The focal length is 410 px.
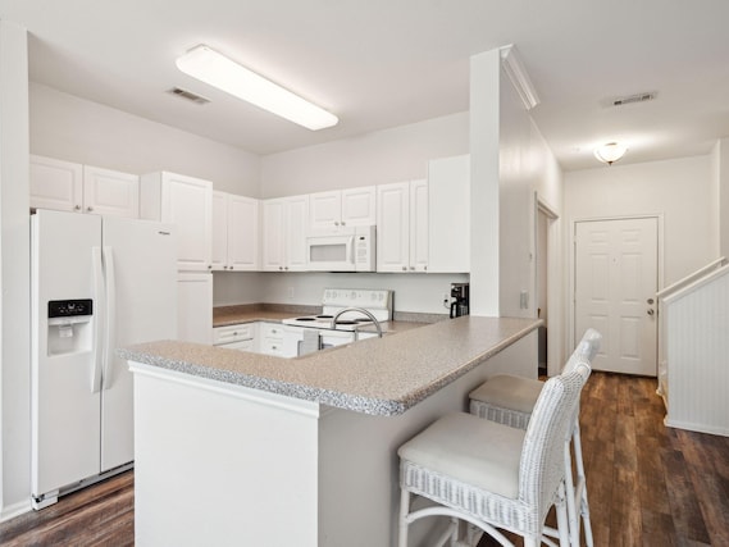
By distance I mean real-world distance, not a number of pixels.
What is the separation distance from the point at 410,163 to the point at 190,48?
206 centimetres

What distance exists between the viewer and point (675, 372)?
139 inches

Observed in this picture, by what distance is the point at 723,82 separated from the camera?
2897 mm

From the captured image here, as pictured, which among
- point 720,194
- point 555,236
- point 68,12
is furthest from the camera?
point 555,236

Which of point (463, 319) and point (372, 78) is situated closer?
point (463, 319)

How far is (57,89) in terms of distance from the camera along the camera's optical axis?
308 cm

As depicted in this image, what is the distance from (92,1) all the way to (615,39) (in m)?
2.79

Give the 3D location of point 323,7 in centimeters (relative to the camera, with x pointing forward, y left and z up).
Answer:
(208, 21, 134)

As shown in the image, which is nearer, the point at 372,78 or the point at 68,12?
the point at 68,12

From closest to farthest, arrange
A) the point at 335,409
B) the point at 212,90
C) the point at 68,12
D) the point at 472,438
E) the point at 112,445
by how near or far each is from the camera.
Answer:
the point at 335,409 → the point at 472,438 → the point at 68,12 → the point at 112,445 → the point at 212,90

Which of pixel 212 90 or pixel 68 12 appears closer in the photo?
pixel 68 12

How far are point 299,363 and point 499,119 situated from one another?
1.99 metres

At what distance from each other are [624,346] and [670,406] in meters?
1.82

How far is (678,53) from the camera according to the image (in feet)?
8.17

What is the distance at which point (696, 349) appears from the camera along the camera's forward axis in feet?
11.3

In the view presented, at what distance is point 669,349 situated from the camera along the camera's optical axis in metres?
3.58

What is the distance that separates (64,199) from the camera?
294 centimetres

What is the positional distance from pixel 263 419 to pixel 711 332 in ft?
12.6

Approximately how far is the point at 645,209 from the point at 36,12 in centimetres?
593

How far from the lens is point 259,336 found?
4.08 metres

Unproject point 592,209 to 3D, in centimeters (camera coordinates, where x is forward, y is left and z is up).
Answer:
(536, -297, 83)

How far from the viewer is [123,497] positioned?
93.6 inches

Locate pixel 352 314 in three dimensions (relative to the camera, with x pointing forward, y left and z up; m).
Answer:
(4.05, 0.11, -0.40)
